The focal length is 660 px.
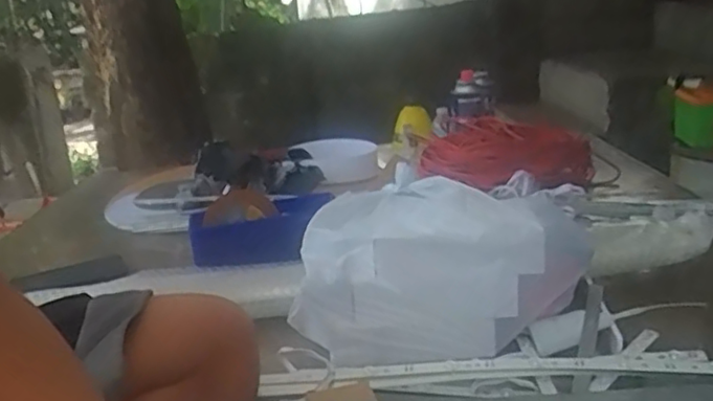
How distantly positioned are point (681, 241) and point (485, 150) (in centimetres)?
42.3

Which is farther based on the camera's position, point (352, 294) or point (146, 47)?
point (146, 47)

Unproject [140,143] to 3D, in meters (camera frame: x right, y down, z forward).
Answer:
(-0.695, -0.182, 2.107)

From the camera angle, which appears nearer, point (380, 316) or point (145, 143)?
point (380, 316)

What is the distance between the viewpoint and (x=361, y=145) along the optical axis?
1.372 meters

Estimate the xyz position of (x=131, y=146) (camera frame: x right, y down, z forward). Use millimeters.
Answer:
(-718, -173, 2084)

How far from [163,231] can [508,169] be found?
1.960 ft

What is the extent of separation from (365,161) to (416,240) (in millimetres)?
670

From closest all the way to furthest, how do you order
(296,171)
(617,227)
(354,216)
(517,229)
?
1. (517,229)
2. (354,216)
3. (617,227)
4. (296,171)

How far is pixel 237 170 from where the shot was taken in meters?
1.328

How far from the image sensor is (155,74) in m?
2.081

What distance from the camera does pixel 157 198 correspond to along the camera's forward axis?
126.8cm

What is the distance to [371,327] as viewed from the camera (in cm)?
67.2

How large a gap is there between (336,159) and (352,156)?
0.033 m

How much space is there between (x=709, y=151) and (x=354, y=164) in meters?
1.559

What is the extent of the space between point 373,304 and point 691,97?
81.24 inches

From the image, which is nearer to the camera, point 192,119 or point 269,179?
point 269,179

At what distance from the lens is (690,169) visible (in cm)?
241.0

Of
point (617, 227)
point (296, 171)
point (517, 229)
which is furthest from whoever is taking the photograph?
point (296, 171)

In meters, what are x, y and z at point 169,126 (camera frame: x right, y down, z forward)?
(-0.605, -0.240, 2.115)

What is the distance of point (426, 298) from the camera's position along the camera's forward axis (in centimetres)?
66.3

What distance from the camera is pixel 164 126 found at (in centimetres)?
210.5

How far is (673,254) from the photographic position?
2.492 ft
